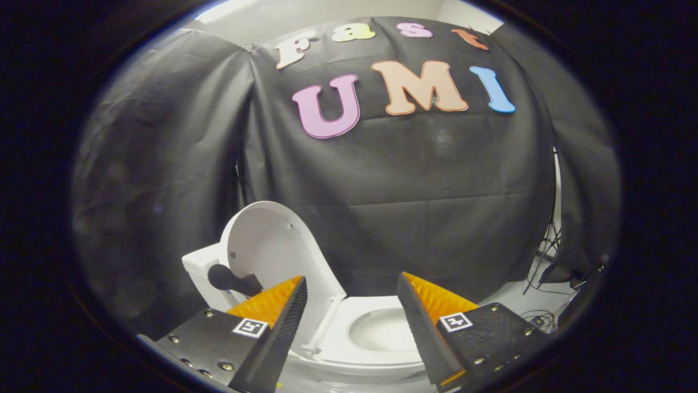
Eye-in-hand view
If I'm looking through this camera, how far away is the toilet lid @ (x=272, y=245) in centimetres?
Answer: 40.9 centimetres
If I'm looking through this camera, how far away is the tank @ (x=200, y=268) in centimetres?
Answer: 22.2 centimetres
If I'm looking through this camera, how far away is the surface at (x=477, y=89) in centimetres?
Answer: 56.1 centimetres
If I'm looking through this camera, how far away is the seat @ (x=338, y=337) in centimetres?
Answer: 35.0 centimetres
If I'm looking through this camera, how far away is the bowl @ (x=384, y=331) in centimetres?
Answer: 40.8 centimetres
If I'm looking through this camera, how far away is the surface at (x=309, y=114) in centimetres?
Answer: 79.3 centimetres
